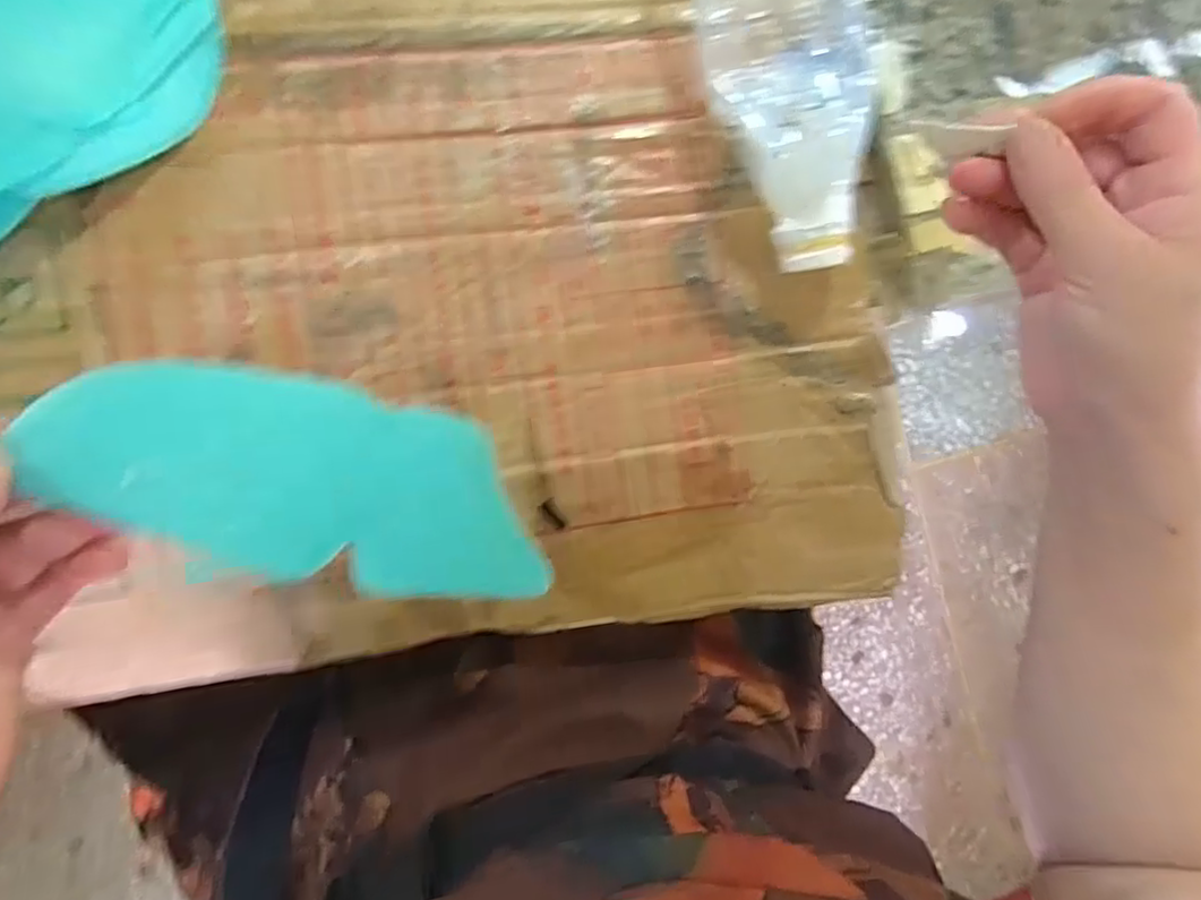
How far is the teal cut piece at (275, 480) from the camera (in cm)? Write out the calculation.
Edge pixels: (1, 443), (515, 508)
Actual span ≈ 18.3 cm
Apparent span = √((515 − 1)² + (508 − 443)²) = 518 px
Focal length ≈ 720 px
Depth = focal length × actual span ÷ apparent span = 720 × 18.3 ÷ 518 = 25.4 cm
